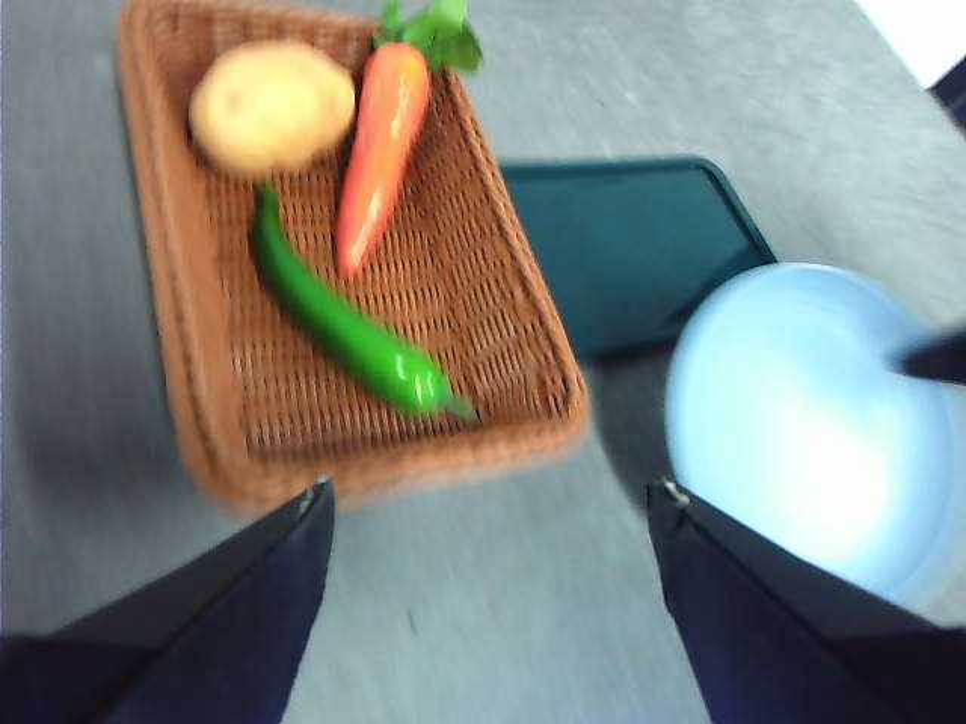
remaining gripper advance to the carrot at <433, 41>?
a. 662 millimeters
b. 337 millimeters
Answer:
b
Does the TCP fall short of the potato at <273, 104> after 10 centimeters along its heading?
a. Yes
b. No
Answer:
a
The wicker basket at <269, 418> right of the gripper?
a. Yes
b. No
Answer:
b
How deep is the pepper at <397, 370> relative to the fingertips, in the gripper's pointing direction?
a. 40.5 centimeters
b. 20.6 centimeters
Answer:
b
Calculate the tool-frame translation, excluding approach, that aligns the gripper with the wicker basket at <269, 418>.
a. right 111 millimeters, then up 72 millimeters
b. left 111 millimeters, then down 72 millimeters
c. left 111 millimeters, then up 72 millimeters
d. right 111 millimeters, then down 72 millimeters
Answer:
b
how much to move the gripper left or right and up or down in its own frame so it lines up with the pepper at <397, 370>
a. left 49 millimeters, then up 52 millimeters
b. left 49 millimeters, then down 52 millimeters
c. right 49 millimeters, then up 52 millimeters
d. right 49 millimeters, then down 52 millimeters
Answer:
b
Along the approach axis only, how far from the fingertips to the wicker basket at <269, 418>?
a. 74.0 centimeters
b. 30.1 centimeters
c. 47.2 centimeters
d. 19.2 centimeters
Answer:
d
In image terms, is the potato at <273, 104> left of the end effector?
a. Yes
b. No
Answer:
a
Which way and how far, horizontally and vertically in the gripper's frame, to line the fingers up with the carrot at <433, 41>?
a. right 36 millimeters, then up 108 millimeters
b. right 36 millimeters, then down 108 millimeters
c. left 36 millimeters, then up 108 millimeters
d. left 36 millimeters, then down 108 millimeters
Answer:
c
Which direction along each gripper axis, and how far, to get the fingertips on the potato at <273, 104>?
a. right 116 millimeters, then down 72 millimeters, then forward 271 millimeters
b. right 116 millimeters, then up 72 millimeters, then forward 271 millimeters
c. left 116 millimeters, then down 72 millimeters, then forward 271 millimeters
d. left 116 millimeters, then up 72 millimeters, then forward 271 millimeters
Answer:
d
